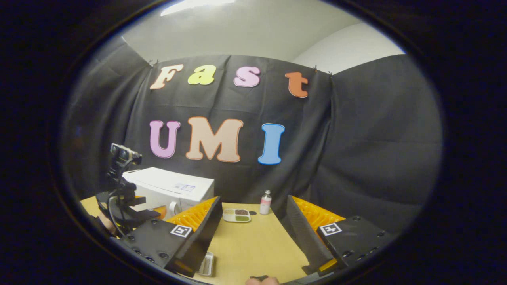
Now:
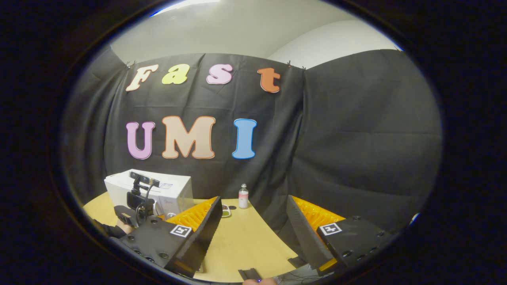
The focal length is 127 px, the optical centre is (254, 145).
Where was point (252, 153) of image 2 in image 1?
[278, 159]
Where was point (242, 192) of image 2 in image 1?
[265, 199]
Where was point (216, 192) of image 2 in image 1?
[239, 197]
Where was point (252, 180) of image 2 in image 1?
[276, 187]
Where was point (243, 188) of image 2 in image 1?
[267, 194]
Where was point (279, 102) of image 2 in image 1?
[308, 107]
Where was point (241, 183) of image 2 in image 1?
[265, 189]
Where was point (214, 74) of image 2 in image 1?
[241, 76]
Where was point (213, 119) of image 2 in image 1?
[241, 122]
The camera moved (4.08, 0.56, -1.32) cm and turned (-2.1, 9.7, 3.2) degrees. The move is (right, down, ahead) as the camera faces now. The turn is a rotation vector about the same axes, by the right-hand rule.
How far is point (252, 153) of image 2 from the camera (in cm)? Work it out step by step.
Match in image 1: (278, 159)
Lens distortion: small
Without the rotation = (278, 159) rotated by (2.1, -9.7, -3.2) degrees = (257, 153)
Disparity in x = 257 - 252 = 5 px, too small to triangulate
Depth by eye ~ 90.8 cm
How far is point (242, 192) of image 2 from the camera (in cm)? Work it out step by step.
Match in image 1: (265, 199)
Lens distortion: too large to triangulate
Depth by eye ~ 75.0 cm
